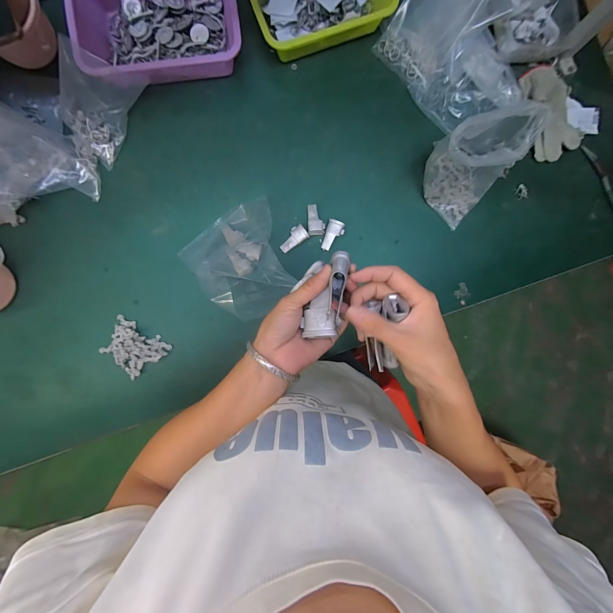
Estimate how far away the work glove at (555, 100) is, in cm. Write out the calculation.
Edge pixels: (538, 65), (557, 159)
Real size ≈ 19.8 cm
Size in the image = √((557 − 538)² + (159 − 65)²) = 96 px
Focal length ≈ 290 px
Distance = focal length × real size ÷ size in the image = 290 × 19.8 ÷ 96 = 59.8 cm
